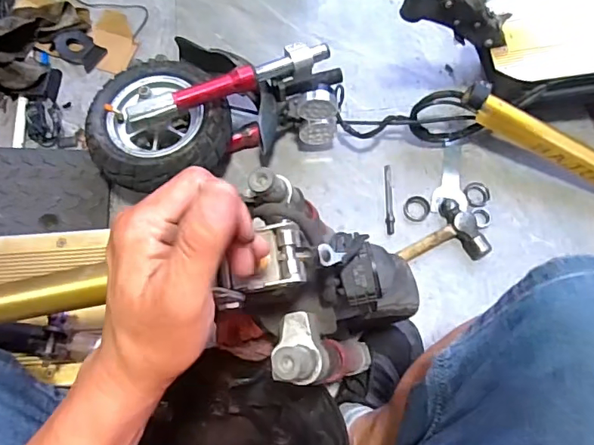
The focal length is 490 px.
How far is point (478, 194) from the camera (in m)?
0.878
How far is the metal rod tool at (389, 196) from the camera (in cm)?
89.6
